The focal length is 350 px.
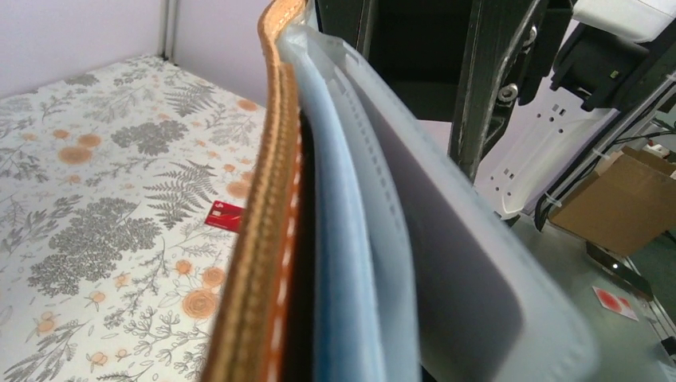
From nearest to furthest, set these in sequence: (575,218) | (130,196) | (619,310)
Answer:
1. (130,196)
2. (619,310)
3. (575,218)

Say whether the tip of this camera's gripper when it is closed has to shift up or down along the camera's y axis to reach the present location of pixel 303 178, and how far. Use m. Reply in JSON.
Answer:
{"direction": "up", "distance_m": 0.037}

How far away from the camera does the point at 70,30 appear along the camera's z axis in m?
0.594

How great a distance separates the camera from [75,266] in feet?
1.264

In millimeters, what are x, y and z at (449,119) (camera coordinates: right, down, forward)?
(48, -31, 152)

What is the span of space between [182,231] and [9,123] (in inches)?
12.15

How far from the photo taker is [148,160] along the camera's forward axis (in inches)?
21.55

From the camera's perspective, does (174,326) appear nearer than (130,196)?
Yes

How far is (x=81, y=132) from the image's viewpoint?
538 millimetres

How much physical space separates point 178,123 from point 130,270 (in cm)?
33.0

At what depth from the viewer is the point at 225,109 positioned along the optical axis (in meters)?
0.742

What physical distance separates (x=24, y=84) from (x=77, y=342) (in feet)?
1.550

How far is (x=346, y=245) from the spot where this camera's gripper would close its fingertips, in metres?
0.048

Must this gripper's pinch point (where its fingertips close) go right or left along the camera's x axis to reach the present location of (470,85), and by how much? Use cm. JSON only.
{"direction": "right", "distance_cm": 3.2}

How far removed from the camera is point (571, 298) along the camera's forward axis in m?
0.680

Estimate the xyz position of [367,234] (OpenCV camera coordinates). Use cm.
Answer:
(0.5, 0.8, 5.9)

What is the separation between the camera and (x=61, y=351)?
0.324 m

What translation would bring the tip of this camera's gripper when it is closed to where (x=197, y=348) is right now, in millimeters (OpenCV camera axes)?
(-155, 137, 273)

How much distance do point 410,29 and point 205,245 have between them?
1.382ft

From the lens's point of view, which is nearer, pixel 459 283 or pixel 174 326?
pixel 459 283

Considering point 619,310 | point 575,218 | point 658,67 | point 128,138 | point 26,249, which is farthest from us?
point 575,218

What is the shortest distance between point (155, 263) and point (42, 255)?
0.372ft

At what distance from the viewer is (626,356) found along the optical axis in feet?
2.007

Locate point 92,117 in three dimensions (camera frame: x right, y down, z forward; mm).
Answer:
(-415, -122, 575)

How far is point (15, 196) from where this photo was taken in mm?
421

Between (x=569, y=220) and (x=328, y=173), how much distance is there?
3.290 ft
